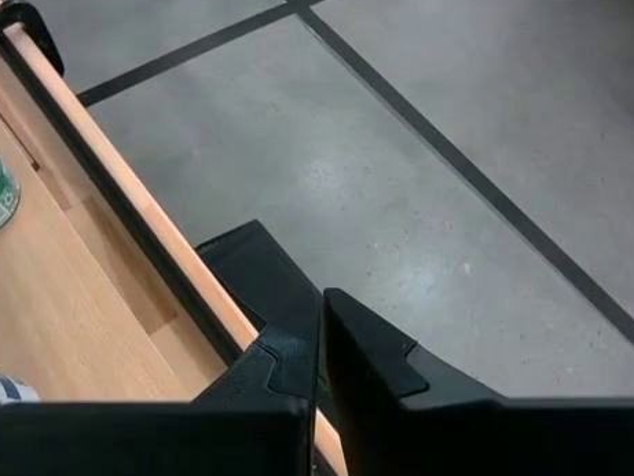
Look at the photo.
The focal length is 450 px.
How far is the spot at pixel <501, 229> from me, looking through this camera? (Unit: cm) 153.3 cm
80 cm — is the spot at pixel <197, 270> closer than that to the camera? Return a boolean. True
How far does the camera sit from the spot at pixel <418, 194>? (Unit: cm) 154.9 cm
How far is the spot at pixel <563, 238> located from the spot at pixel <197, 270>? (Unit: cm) 144.8 cm
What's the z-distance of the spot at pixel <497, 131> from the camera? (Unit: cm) 171.1 cm
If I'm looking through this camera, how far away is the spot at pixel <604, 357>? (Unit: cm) 139.7 cm
